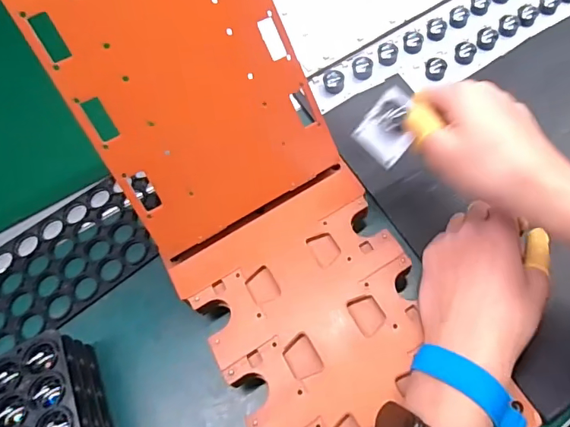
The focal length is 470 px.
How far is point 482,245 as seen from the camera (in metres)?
0.320

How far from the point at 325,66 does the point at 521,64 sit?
0.210 metres

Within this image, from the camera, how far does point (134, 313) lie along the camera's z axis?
0.412 meters

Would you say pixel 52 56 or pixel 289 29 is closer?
pixel 52 56

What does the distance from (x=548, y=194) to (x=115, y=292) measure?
34.3cm

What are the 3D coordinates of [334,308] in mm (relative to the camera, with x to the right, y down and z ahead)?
(38, 68, 359)

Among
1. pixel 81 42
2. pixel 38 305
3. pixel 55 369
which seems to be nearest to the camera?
pixel 81 42

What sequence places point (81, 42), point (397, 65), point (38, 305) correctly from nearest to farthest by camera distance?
point (81, 42)
point (38, 305)
point (397, 65)

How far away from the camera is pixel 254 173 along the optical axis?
1.240ft

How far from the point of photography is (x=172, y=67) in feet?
1.096

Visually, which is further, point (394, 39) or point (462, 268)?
point (394, 39)

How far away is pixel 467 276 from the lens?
1.030 ft

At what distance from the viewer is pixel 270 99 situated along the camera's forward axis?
361mm

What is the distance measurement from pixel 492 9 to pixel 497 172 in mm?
321

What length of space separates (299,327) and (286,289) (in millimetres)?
30

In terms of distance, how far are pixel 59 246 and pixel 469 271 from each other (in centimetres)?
35.1

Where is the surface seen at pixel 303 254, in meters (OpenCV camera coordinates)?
(0.017, 0.030, 0.381)

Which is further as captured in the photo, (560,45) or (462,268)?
(560,45)

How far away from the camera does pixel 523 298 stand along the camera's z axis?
30.3cm

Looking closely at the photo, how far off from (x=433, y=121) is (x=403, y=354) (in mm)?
164

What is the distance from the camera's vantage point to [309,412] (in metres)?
0.334

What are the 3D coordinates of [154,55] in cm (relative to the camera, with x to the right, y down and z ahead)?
(-9.1, -11.3, 32.7)

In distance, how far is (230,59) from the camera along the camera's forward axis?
13.51 inches
